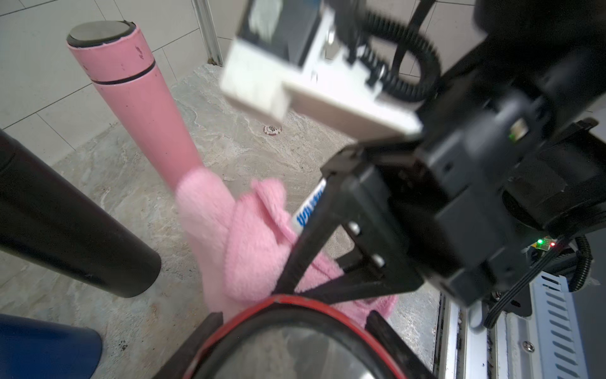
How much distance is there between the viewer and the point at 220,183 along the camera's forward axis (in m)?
0.129

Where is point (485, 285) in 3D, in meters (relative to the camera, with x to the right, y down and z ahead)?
(0.077, 0.033, 0.085)

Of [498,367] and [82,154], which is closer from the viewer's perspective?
[498,367]

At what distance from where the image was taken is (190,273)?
29.0 centimetres

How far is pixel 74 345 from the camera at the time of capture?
21.5 cm

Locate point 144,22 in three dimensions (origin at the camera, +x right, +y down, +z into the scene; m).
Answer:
(-0.355, -0.392, 0.502)

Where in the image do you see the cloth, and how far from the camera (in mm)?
(249, 245), 116 mm

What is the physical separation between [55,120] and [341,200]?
2.027 ft

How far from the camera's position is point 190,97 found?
0.540 metres

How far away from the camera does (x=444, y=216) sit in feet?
0.246

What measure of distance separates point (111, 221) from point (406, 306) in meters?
0.352

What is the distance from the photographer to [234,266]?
116mm

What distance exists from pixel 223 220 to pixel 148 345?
23.2 centimetres

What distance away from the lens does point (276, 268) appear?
115mm

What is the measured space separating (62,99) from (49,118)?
42mm

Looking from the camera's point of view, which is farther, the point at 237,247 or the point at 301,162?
the point at 301,162

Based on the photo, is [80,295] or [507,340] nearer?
[507,340]

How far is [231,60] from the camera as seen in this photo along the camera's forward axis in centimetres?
8.7
